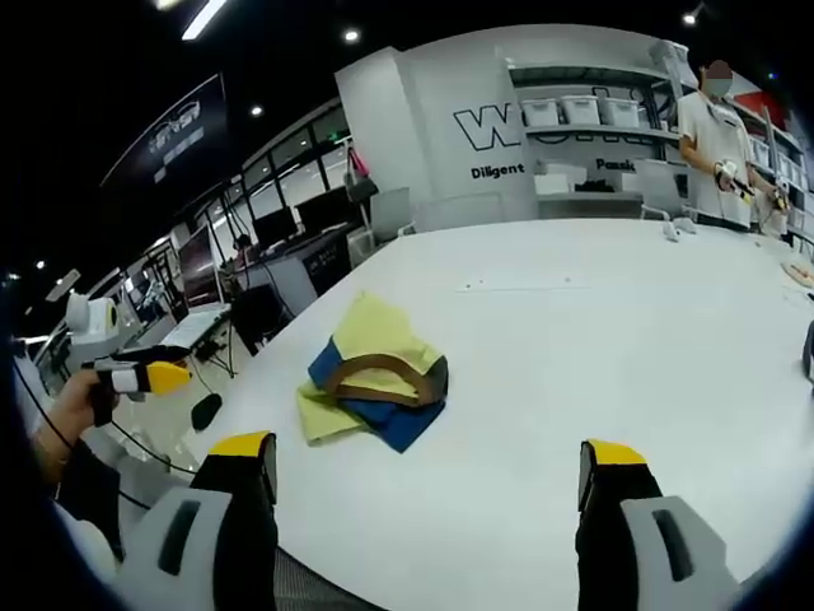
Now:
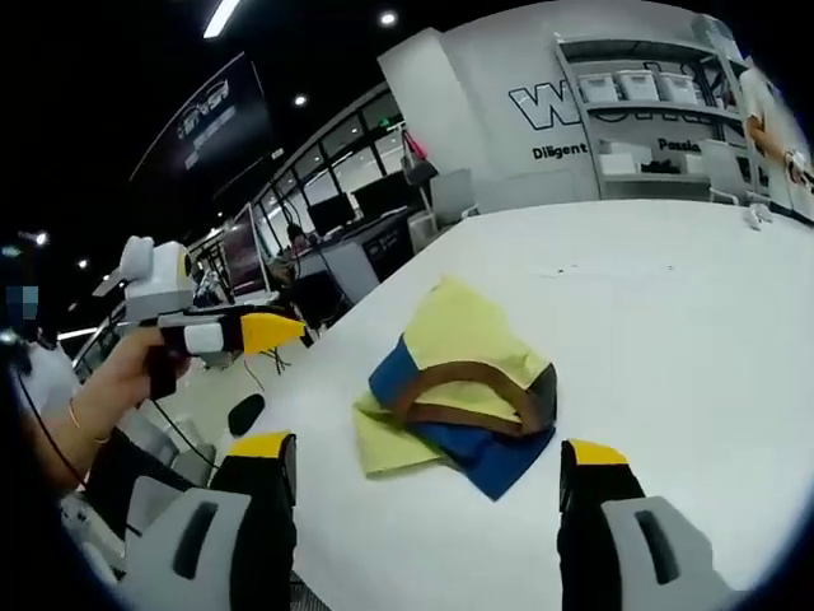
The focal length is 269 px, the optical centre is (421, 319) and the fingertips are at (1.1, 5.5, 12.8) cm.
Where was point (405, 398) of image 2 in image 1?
[334, 381]
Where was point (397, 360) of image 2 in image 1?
[328, 354]
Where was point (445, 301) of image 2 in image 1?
[364, 311]
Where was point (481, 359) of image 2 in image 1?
[389, 353]
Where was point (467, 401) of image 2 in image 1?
[379, 383]
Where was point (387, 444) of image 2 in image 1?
[322, 418]
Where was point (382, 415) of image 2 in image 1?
[318, 396]
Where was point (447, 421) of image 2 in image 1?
[364, 398]
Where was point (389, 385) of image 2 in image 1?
[323, 372]
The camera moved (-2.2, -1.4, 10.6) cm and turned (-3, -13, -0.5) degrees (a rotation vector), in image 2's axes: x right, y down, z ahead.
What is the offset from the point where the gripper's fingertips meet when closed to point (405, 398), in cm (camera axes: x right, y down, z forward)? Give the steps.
Match in image 1: (334, 381)
Lens distortion: small
With the camera's turn undone = (334, 381) rotated by (3, 13, 0.5) degrees = (398, 363)
Parallax in y = 363 - 398 = -35 px
Pixels from centre = 363 - 319 = 44 px
Depth = (focal length * move down - pixels from centre * move ahead) / parallax = (269 * (-1.4) - 44 * 10.6) / (-35) = (-376.6 - 466.4) / (-35) = -843 / (-35) = 24.1 cm
Right of the camera ≈ -1.5 cm
Down from the camera ≈ 7.3 cm
Offset = (right, down, depth) - fingertips = (-1.5, 7.3, 24.1) - (1.1, 5.5, 12.8) = (-2.6, 1.8, 11.3) cm
Between the fingers? no
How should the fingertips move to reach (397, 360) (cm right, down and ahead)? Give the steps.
Match in image 1: (328, 354)
Lens distortion: small
With the camera's turn undone = (328, 354) rotated by (3, 13, 0.5) degrees = (392, 338)
Parallax in y = 338 - 360 = -22 px
Pixels from centre = 338 - 319 = 19 px
Depth = (focal length * move down - pixels from centre * move ahead) / parallax = (269 * (-1.4) - 19 * 10.6) / (-22) = (-376.6 - 201.4) / (-22) = -578 / (-22) = 26.3 cm
Right of the camera = (x - centre x) * depth / focal length = (397 - 421) * 26.3 / 269 = -2.3 cm
Down from the camera = (y - centre y) * depth / focal length = (360 - 319) * 26.3 / 269 = 4.0 cm
Offset = (right, down, depth) - fingertips = (-2.3, 4.0, 26.3) - (1.1, 5.5, 12.8) = (-3.4, -1.5, 13.5) cm
Between the fingers? no
